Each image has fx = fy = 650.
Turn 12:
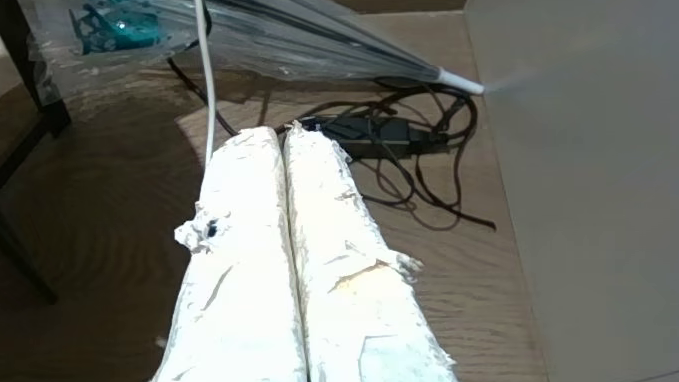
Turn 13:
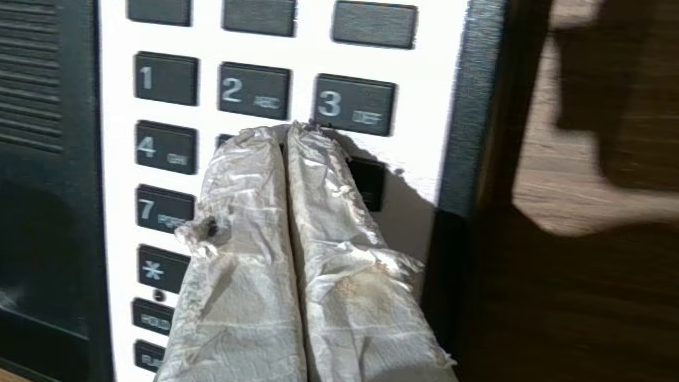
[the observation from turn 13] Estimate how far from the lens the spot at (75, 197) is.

14.7 centimeters

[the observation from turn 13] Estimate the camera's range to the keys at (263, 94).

12.6 centimeters

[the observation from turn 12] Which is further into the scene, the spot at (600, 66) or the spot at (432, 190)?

the spot at (432, 190)

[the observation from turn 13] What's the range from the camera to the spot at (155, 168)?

13.8 centimeters

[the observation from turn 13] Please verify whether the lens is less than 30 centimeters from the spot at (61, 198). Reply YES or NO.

YES

